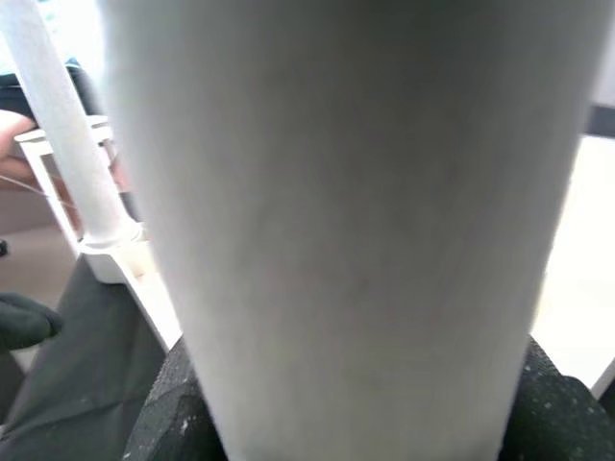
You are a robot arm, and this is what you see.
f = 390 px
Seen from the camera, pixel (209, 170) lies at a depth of 5 centimeters.
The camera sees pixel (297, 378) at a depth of 6 centimeters.
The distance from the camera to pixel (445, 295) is 5 centimeters.
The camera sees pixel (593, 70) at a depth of 5 centimeters.
